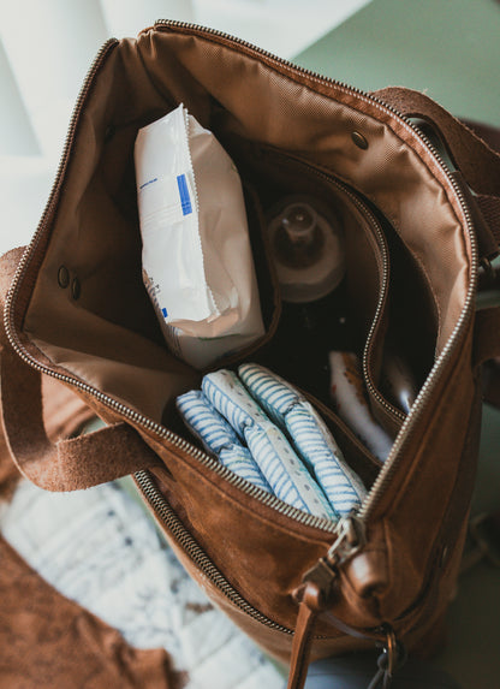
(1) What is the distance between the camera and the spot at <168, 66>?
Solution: 25.4 inches
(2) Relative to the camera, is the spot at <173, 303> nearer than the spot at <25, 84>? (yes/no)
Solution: yes
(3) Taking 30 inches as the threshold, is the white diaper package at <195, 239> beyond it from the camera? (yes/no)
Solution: no
